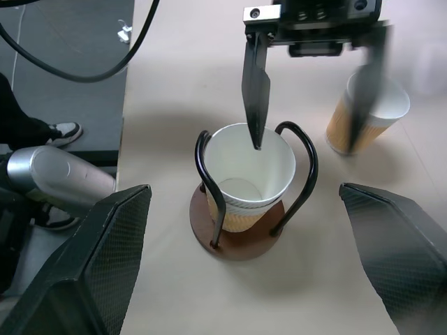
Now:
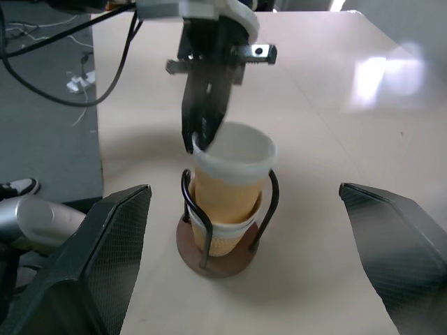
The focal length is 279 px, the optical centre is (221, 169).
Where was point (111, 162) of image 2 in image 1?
[134, 115]
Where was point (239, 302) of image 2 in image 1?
[249, 292]
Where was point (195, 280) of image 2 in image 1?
[204, 259]
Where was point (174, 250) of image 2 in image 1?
[186, 221]
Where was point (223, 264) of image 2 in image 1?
[237, 246]
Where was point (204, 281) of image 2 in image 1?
[214, 261]
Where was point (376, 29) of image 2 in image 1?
out of view
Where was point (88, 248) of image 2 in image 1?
on the gripper
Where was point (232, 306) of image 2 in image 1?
[240, 294]
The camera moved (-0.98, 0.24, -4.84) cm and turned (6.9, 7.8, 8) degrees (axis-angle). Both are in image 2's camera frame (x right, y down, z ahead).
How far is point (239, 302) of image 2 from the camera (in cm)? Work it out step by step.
In image 1: (249, 292)
Lens distortion: small
With the camera's turn undone = (249, 292) rotated by (-6.9, -7.8, -8) degrees = (232, 330)
Parallax in y = 330 - 302 = 28 px
Pixels from centre = 330 - 169 = 161 px
Depth = (focal length × move down - pixels from centre × move ahead) / parallax = (279 × 0.24 - 161 × (-4.84)) / 28 = (66.96 - (-779.24)) / 28 = 846.2 / 28 = 30.2 cm
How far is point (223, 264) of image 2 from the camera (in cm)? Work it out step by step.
In image 1: (237, 246)
Lens distortion: small
With the camera's turn undone = (237, 246) rotated by (-6.9, -7.8, -8) degrees = (212, 283)
Parallax in y = 283 - 264 = 19 px
Pixels from centre = 283 - 169 = 114 px
Depth = (focal length × move down - pixels from centre × move ahead) / parallax = (279 × 0.24 - 114 × (-4.84)) / 19 = (66.96 - (-551.76)) / 19 = 618.72 / 19 = 32.6 cm
